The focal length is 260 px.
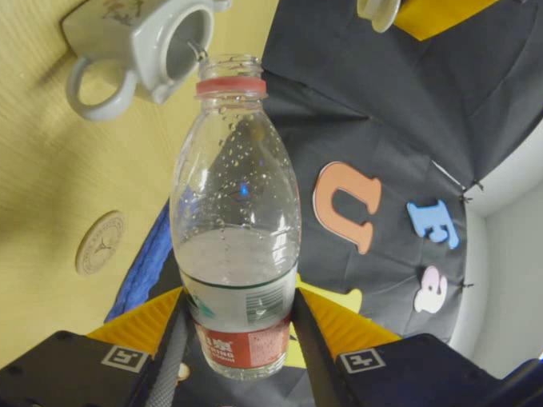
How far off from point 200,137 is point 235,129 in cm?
1.5

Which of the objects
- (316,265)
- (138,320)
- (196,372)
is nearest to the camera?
(138,320)

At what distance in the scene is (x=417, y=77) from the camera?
0.773 m

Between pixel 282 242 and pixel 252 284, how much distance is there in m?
0.025

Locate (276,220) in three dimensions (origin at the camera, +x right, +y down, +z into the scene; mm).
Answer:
(2, 8, 108)

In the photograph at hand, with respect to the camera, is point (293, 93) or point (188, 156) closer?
point (188, 156)

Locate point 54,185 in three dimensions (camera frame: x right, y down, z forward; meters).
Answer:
(-0.171, -0.015, 0.156)

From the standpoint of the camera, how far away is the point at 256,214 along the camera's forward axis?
0.343 ft

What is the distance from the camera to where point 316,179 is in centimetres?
77.7

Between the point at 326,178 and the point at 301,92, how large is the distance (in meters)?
0.322

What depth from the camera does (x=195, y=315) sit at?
124mm

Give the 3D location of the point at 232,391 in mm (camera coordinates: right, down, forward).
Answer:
(-79, 550, 503)

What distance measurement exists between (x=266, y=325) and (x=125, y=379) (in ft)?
0.265

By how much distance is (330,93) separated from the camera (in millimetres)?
819

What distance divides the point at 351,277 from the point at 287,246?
71.0 cm

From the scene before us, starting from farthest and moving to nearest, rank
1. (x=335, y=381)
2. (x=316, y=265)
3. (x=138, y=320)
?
1. (x=316, y=265)
2. (x=138, y=320)
3. (x=335, y=381)

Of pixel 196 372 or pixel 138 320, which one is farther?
pixel 196 372

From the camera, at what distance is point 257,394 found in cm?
50.7

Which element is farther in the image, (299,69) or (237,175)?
(299,69)

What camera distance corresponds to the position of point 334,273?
738mm

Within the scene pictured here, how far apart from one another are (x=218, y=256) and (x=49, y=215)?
171 mm

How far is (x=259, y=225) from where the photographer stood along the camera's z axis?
106mm

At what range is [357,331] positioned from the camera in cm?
9.8
